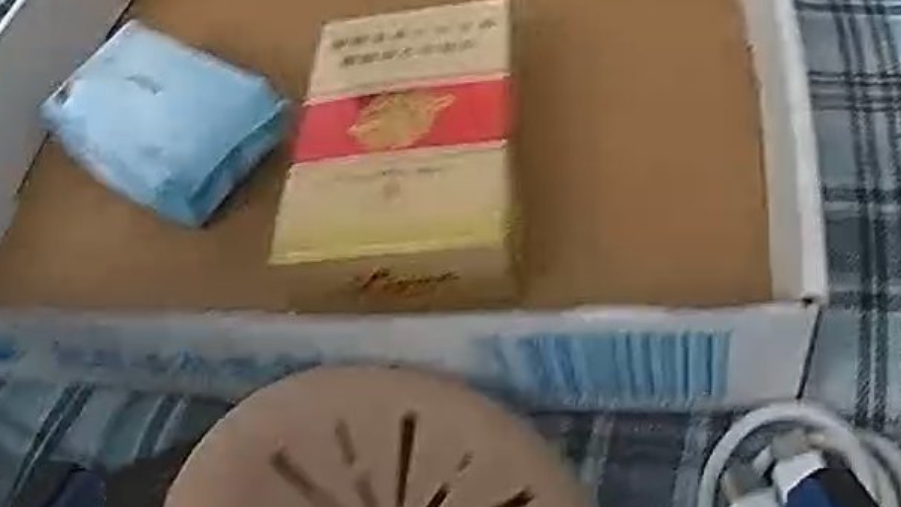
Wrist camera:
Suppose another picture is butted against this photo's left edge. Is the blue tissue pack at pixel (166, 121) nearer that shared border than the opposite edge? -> yes
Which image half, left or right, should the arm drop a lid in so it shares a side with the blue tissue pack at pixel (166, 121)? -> left
